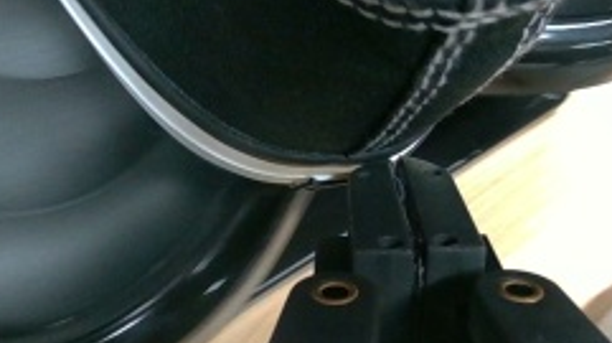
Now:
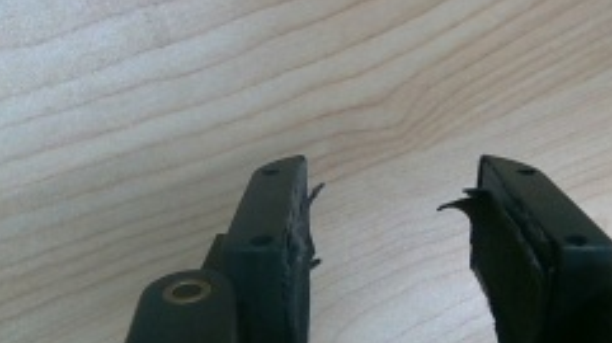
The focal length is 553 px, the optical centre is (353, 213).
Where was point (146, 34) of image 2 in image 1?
out of view
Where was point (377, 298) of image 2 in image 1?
out of view
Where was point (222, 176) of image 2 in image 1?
out of view
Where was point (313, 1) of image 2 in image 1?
out of view
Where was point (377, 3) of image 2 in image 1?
out of view
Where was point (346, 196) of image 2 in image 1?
out of view
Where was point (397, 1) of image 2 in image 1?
out of view
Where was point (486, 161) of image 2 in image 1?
on the gripper
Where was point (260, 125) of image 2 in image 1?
out of view
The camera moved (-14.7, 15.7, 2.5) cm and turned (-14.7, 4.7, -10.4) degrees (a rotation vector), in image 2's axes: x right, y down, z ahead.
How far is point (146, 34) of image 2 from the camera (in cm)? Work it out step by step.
In image 1: out of view, so can't triangulate
Estimated depth ≈ 15.3 cm
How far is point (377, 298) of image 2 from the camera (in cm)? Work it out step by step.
In image 1: out of view, so can't triangulate
Estimated depth ≈ 16.7 cm
